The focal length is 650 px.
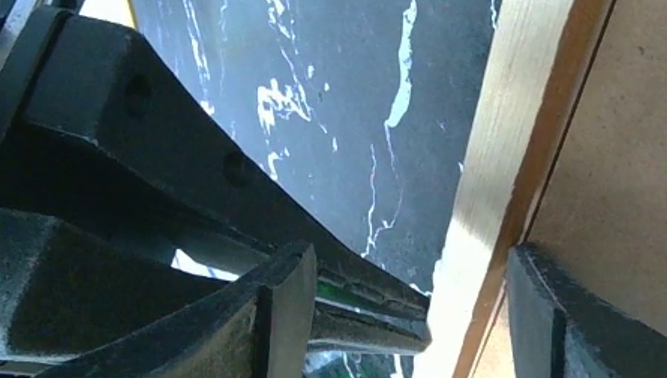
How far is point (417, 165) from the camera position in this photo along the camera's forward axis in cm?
19.8

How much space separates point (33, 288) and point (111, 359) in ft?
0.096

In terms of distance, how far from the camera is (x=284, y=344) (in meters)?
0.121

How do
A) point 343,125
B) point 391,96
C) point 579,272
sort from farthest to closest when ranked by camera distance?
point 343,125 → point 391,96 → point 579,272

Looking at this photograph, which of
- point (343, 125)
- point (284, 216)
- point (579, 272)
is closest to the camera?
point (579, 272)

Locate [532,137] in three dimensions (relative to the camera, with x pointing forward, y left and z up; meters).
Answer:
(0.117, -0.037, 0.010)

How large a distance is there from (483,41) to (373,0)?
4.8cm

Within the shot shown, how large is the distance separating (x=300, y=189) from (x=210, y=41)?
0.097 metres

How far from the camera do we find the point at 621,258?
11.8cm

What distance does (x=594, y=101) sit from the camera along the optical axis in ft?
0.361

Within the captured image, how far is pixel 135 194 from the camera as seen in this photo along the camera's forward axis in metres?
0.137

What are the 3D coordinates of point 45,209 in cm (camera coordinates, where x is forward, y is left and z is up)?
(12.6, 5.1, -0.4)

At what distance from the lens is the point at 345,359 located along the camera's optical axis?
34.5 cm

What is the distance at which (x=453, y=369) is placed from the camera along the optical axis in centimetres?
18.4

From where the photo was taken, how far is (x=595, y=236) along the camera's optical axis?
0.122 m

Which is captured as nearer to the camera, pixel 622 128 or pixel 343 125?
pixel 622 128

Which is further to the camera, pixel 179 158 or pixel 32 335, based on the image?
pixel 179 158

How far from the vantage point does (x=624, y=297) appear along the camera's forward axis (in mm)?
121

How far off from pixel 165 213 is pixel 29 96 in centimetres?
3.7

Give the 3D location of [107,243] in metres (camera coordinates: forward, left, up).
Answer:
(0.121, 0.039, -0.009)

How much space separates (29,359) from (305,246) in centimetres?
5.4

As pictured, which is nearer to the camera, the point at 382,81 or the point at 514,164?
the point at 514,164

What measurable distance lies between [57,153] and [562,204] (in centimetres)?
9.6
